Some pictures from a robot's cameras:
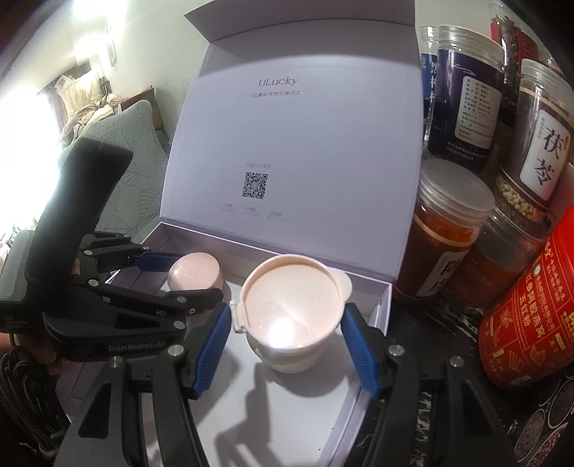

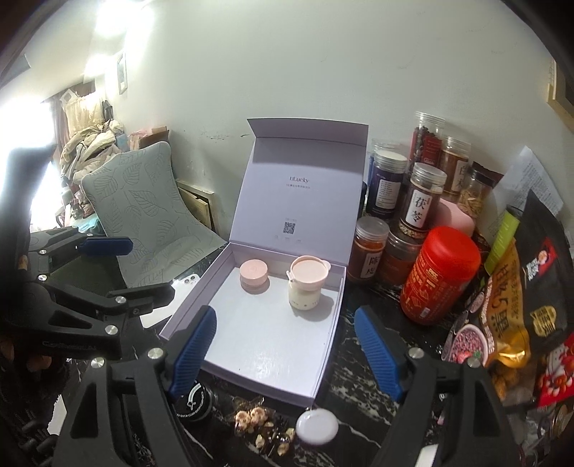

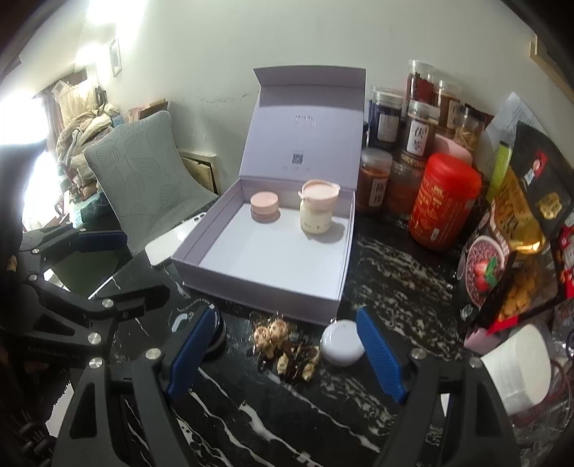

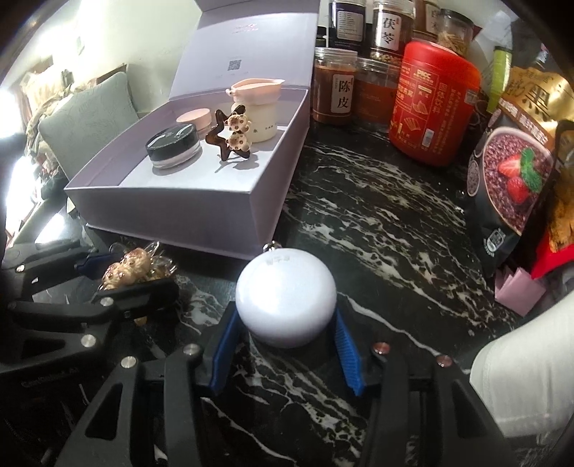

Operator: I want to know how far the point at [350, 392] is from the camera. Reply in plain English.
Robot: The range from the camera to the point at [350, 392] is 9.9 cm.
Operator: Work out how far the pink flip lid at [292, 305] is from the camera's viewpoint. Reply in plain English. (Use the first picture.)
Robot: Seen from the camera, the pink flip lid at [292, 305] lies at a depth of 11.7 cm.
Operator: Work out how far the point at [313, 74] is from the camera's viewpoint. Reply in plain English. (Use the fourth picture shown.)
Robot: In camera coordinates, the point at [313, 74] has a depth of 22.9 cm.
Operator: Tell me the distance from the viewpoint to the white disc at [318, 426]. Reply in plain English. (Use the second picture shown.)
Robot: The z-distance from the camera to the white disc at [318, 426] is 19.0 cm.
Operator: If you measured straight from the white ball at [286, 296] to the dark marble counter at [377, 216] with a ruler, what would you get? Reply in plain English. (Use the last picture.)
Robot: As the crow flies, the white ball at [286, 296] to the dark marble counter at [377, 216] is 12.0 cm.
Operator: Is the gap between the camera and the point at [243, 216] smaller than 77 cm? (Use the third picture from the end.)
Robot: yes
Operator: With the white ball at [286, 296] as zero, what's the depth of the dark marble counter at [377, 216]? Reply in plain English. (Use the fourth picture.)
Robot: Depth-wise, the dark marble counter at [377, 216] exceeds the white ball at [286, 296] by 7.8 cm.
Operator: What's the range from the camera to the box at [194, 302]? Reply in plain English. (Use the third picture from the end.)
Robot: The image puts the box at [194, 302] at a depth of 33.3 cm.
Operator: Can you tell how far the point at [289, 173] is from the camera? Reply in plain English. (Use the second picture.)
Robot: The point at [289, 173] sits 39.3 cm from the camera.
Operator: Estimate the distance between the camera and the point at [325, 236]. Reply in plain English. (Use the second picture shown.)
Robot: In camera coordinates, the point at [325, 236] has a depth of 37.0 cm.
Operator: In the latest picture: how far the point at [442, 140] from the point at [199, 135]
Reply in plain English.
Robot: Measured in 3D, the distance from the point at [442, 140] to the point at [199, 135] is 31.3 cm.
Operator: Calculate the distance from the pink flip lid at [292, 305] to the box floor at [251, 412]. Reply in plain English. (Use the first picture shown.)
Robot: Measured point to point, the pink flip lid at [292, 305] and the box floor at [251, 412] are 10.0 cm apart.
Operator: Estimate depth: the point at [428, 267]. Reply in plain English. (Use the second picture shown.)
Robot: Relative to the camera, the point at [428, 267] sits at a depth of 27.4 cm.
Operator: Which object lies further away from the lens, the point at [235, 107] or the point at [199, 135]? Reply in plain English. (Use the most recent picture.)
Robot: Depth comparison of the point at [235, 107] and the point at [199, 135]: the farther is the point at [199, 135].
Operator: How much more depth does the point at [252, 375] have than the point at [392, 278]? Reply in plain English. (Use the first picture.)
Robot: The extra depth of the point at [252, 375] over the point at [392, 278] is 2.2 cm.
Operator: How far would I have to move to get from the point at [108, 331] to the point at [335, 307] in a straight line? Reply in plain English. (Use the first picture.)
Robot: Measured in 3D, the distance from the point at [108, 331] to the point at [335, 307] is 11.8 cm.
